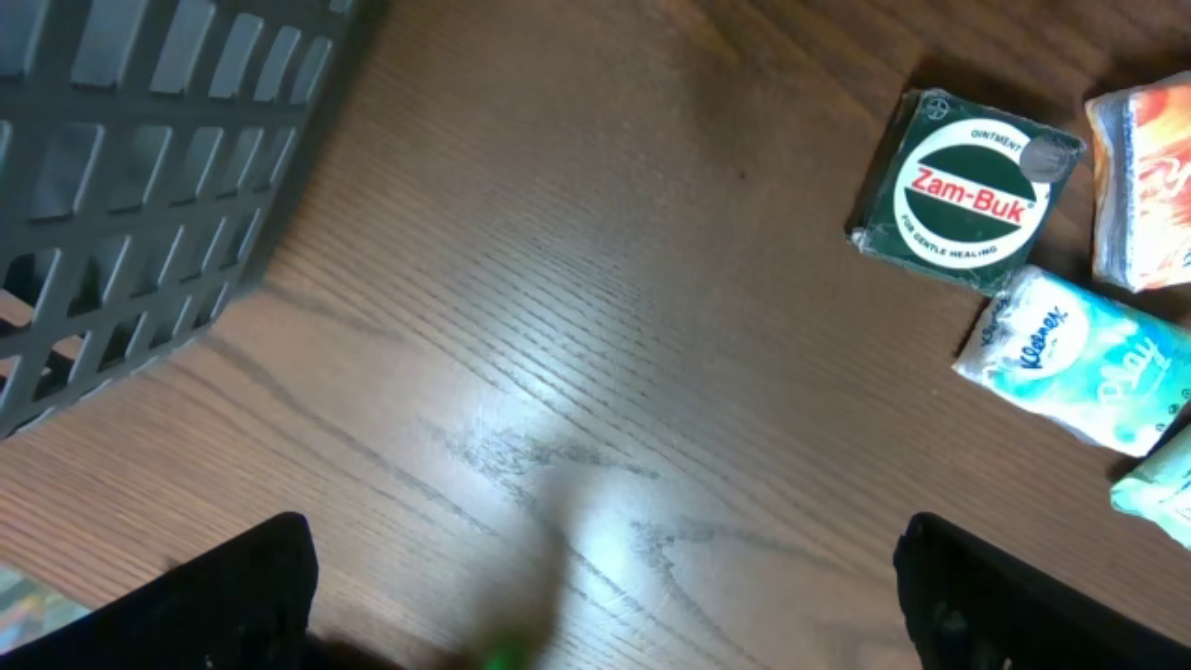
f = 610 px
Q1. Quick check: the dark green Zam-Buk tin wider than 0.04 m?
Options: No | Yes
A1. Yes

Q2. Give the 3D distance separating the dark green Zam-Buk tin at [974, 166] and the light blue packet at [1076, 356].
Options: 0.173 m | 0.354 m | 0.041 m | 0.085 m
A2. 0.085 m

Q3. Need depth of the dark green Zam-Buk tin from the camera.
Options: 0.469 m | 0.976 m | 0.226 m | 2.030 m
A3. 0.226 m

